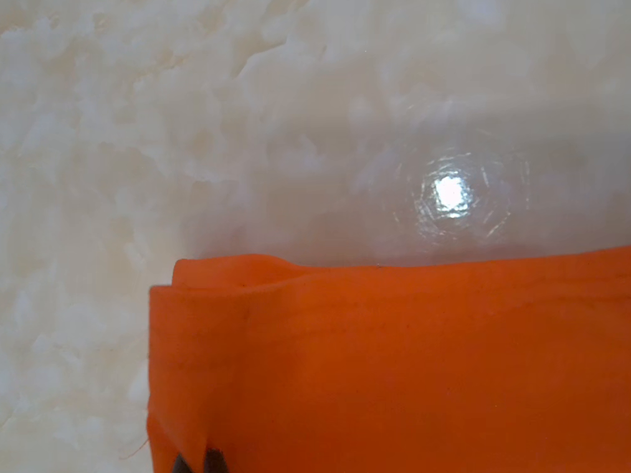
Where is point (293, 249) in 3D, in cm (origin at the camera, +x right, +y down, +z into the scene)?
(-1.2, 0.6, 19.9)

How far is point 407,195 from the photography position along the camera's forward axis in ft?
0.646

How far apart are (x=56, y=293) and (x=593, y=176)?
0.248 m

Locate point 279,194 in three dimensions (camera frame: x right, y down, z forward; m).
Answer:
(-0.018, -0.018, 0.199)

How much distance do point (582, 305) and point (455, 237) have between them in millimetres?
47

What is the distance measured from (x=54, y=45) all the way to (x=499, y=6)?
210mm

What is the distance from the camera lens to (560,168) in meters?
0.195

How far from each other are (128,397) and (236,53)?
0.566 ft

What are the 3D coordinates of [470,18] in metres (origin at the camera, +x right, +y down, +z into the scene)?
(0.059, -0.083, 0.195)

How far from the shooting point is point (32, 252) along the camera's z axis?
8.01 inches

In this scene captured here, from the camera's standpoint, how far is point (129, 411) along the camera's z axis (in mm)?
204

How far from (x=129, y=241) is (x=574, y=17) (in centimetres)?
20.7

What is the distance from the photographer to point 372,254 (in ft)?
0.648

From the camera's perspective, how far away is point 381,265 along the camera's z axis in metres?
0.197

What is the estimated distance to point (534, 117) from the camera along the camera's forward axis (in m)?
0.195

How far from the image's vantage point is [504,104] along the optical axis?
0.640ft

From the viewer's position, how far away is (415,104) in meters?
0.196

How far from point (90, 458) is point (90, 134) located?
0.166 meters
